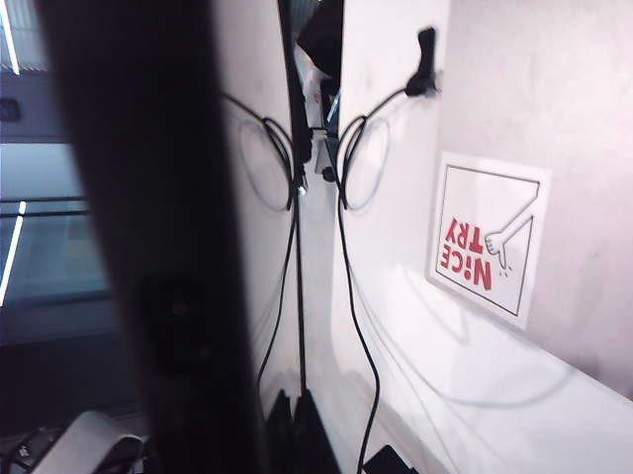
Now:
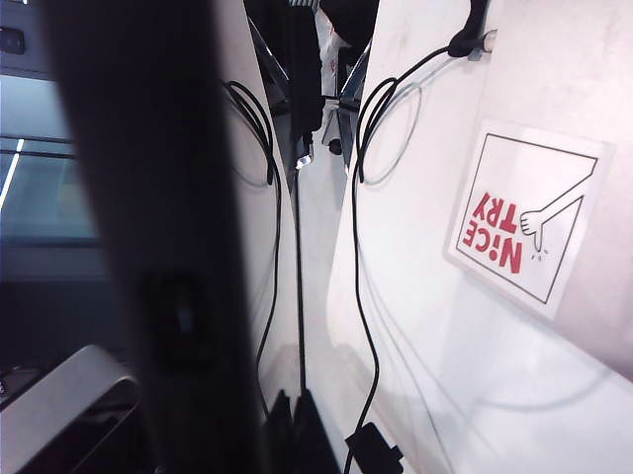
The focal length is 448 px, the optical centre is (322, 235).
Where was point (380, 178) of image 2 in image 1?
[361, 204]
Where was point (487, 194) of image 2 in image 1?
[454, 219]
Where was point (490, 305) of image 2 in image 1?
[472, 321]
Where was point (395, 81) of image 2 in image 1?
[364, 118]
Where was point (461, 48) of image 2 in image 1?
[417, 88]
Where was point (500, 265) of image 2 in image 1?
[475, 283]
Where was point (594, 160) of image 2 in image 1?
[537, 184]
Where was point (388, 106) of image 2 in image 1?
[361, 140]
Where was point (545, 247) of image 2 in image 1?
[509, 264]
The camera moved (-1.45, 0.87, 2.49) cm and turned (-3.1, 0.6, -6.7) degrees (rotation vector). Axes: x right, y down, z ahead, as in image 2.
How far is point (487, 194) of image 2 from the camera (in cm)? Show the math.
Same point in image 1: (454, 219)
Lens distortion: small
With the camera's turn undone = (454, 219) rotated by (3.1, -0.6, 6.7) degrees = (452, 210)
Disparity in x = 452 − 487 = -35 px
Pixels from centre = 452 − 322 = 130 px
Depth = (focal length × move right − pixels from centre × move ahead) / disparity = (448 × (-1.45) − 130 × 2.49) / (-35) = (-649.6 − 323.7) / (-35) = -973.3 / (-35) = 27.8 cm
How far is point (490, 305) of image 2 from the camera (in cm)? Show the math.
Same point in image 1: (472, 321)
Lens distortion: small
With the camera's turn undone = (472, 321) rotated by (3.1, -0.6, 6.7) degrees = (456, 312)
Disparity in x = 456 − 490 = -34 px
Pixels from centre = 456 − 322 = 134 px
Depth = (focal length × move right − pixels from centre × move ahead) / disparity = (448 × (-1.45) − 134 × 2.49) / (-34) = (-649.6 − 333.66) / (-34) = -983.26 / (-34) = 28.9 cm
